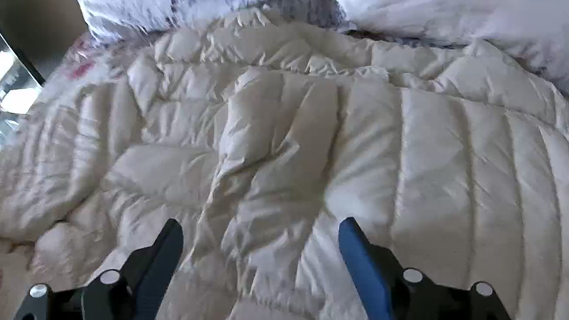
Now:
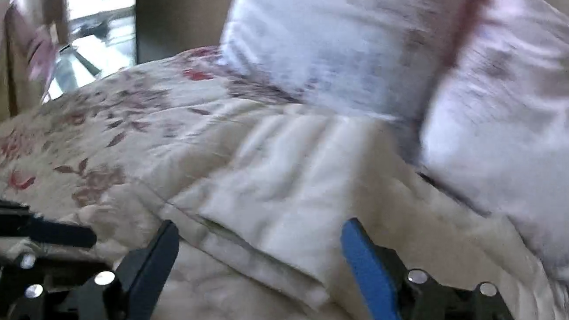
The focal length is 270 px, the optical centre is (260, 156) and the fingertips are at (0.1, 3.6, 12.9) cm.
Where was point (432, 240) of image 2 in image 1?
[393, 117]
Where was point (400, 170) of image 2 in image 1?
[316, 43]
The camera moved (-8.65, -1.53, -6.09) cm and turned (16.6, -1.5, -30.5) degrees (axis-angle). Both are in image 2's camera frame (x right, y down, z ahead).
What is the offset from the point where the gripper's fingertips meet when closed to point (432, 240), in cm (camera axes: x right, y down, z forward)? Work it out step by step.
Match in image 1: (393, 117)
Lens distortion: too large to triangulate
Estimated depth ≈ 19.5 cm
Right of the camera ≈ 15.3 cm
Down from the camera ≈ 7.5 cm
From the fingertips = (right, down, depth) − fingertips = (15.3, 7.5, 19.5) − (0.1, 3.6, 12.9) = (15.2, 3.9, 6.6) cm
Between the fingers? no
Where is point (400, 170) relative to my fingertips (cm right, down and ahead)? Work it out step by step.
Match in image 1: (316, 43)
Lens distortion: too large to triangulate
Estimated depth ≈ 29.2 cm
Right of the camera ≈ 16.7 cm
Down from the camera ≈ 1.7 cm
From the fingertips = (right, down, depth) − fingertips = (16.7, 1.7, 29.2) − (0.1, 3.6, 12.9) = (16.6, -1.9, 16.3) cm
Between the fingers? no
